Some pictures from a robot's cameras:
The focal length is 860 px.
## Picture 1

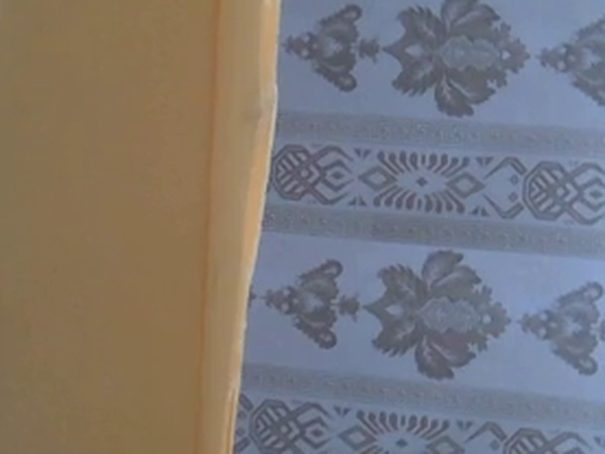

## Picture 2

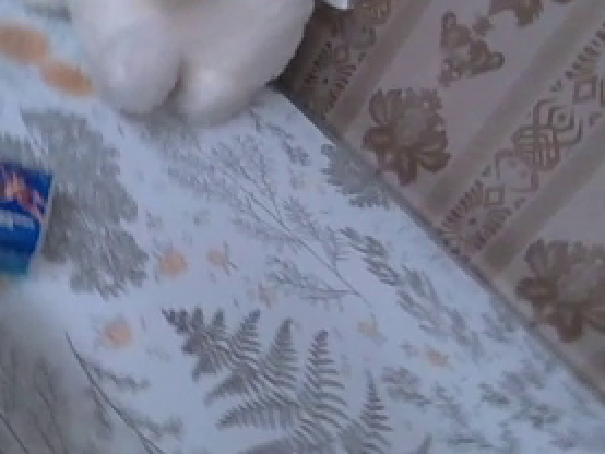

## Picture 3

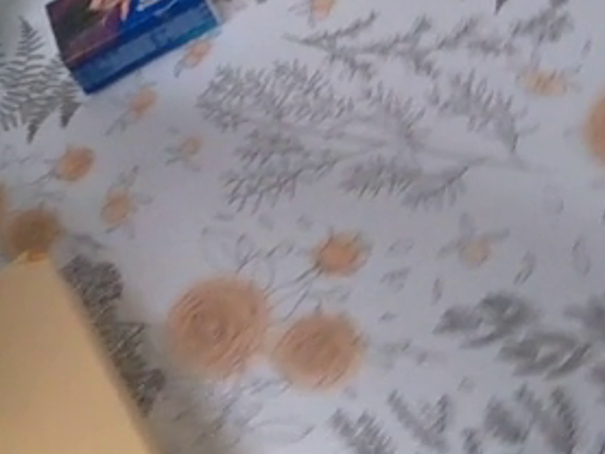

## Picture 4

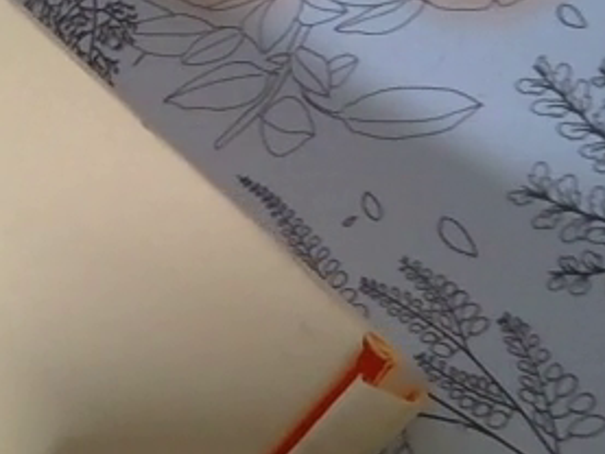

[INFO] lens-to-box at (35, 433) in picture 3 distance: 26 centimetres
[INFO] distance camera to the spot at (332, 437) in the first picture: 48 centimetres
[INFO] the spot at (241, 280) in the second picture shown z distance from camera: 45 centimetres
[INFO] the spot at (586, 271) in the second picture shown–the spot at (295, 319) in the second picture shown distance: 19 centimetres
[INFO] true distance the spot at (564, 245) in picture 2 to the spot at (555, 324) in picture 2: 5 centimetres
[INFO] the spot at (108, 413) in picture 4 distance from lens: 10 centimetres
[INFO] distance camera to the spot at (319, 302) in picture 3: 32 centimetres
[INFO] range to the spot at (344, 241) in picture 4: 13 centimetres
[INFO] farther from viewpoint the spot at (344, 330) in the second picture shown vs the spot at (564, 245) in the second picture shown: The spot at (564, 245) in the second picture shown
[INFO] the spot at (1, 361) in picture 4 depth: 10 centimetres
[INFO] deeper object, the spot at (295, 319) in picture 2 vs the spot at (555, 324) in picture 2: The spot at (555, 324) in picture 2
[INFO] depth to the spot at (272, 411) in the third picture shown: 30 centimetres
